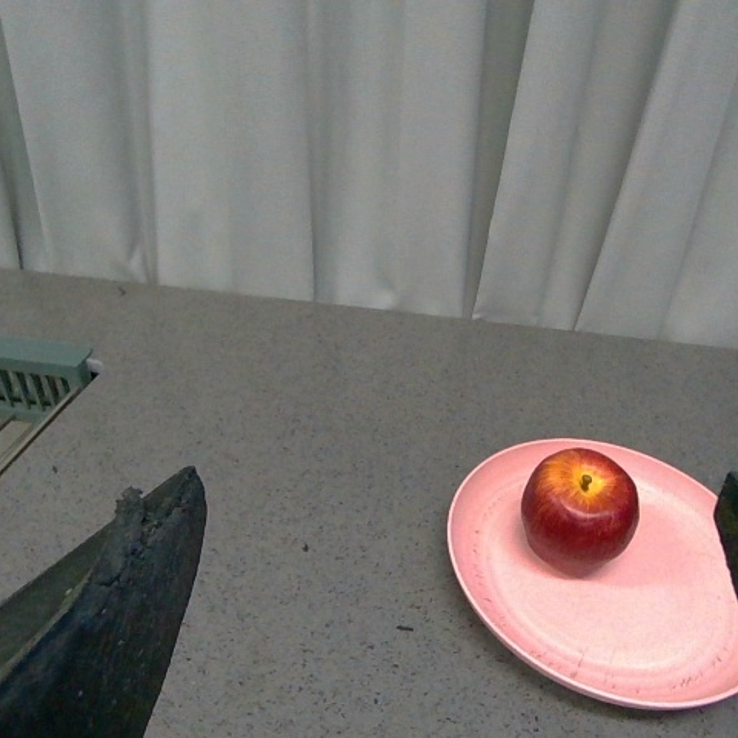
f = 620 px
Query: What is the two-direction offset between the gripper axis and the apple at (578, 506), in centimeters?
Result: Aligning the claw with the apple at (578, 506) in the end effector's frame takes 10.8 centimeters to the right and 20.8 centimeters down.
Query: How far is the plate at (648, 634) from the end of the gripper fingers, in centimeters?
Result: The distance from the fingertips to the plate at (648, 634) is 36.6 centimeters.
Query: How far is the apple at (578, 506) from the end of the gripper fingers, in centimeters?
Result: The distance from the fingertips to the apple at (578, 506) is 32.6 centimeters.
